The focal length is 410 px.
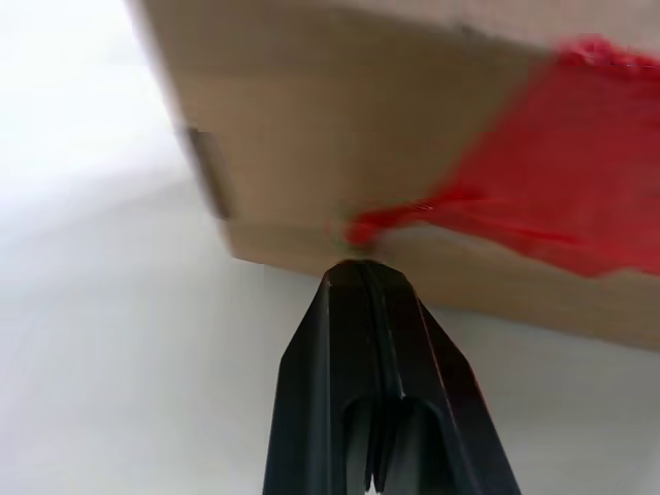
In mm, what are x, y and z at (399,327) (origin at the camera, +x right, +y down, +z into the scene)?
(11, 13, 65)

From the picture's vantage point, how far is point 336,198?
79 millimetres

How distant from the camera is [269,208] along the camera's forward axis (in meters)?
0.086

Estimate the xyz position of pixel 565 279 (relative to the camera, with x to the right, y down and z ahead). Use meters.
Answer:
(0.051, 0.007, 0.087)

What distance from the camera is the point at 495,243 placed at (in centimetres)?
8.5

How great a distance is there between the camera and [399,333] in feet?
0.211

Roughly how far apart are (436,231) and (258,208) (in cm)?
3.8

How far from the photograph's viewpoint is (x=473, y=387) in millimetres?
61

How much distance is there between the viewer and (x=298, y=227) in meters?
0.090

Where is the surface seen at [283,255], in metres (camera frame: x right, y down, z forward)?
(-0.012, 0.002, 0.103)

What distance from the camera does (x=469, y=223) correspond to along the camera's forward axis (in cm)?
8.1

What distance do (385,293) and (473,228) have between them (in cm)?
2.5

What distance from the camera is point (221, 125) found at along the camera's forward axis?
65 millimetres

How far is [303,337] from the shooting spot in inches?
2.68
